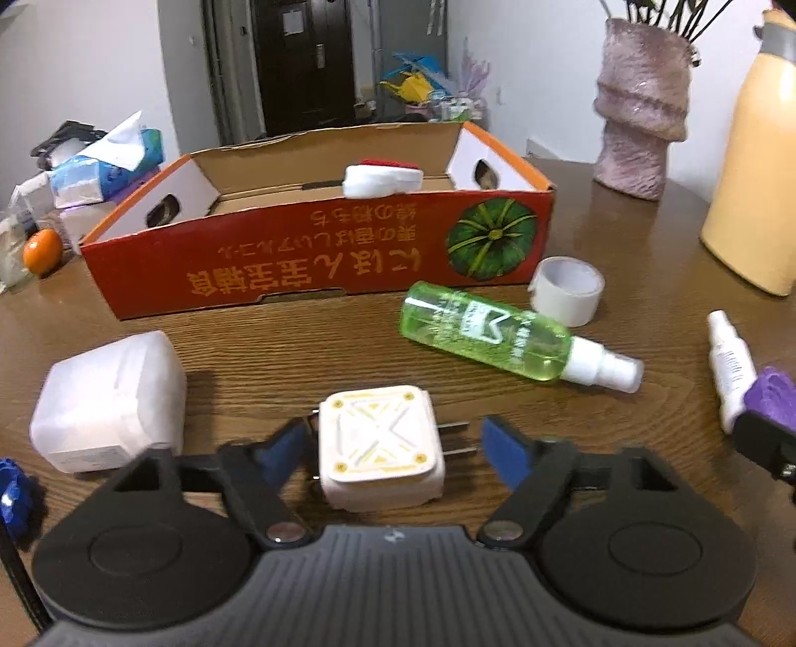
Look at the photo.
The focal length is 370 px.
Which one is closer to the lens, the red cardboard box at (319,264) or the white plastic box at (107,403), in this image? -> The white plastic box is closer to the camera.
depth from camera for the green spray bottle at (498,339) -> 17.1 centimetres.
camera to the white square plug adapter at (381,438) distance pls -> The white square plug adapter at (381,438) sits about 12.6 centimetres away.
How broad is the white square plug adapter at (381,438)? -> I'd say 4.3 centimetres.
